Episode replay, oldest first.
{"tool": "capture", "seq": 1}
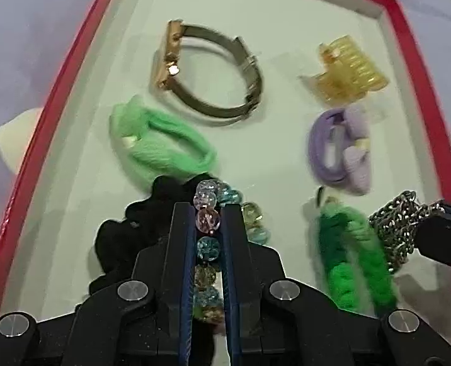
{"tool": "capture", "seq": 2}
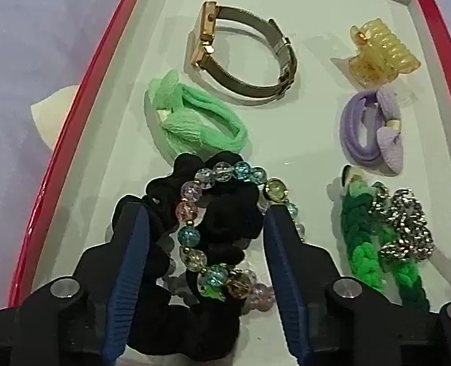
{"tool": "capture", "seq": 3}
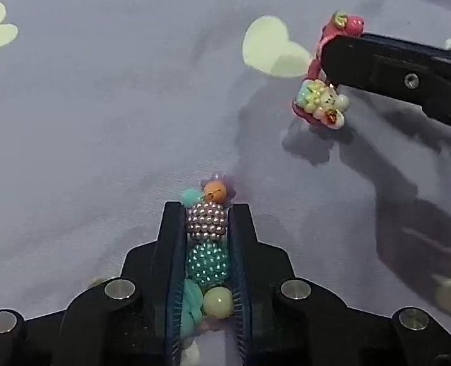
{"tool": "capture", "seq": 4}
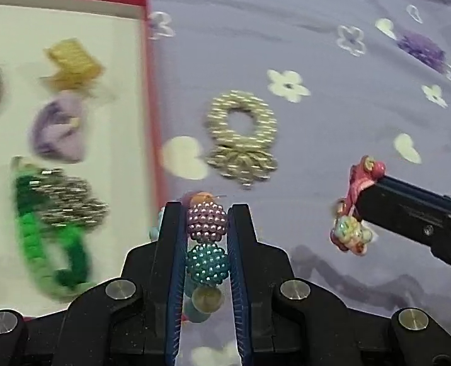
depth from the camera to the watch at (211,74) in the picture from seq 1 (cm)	21.5
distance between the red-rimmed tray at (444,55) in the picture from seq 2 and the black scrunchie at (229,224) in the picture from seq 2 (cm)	20.2
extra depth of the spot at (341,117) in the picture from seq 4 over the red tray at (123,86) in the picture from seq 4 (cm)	7.1
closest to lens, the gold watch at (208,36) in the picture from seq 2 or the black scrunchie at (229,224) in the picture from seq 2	black scrunchie
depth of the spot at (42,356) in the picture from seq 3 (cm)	6.8
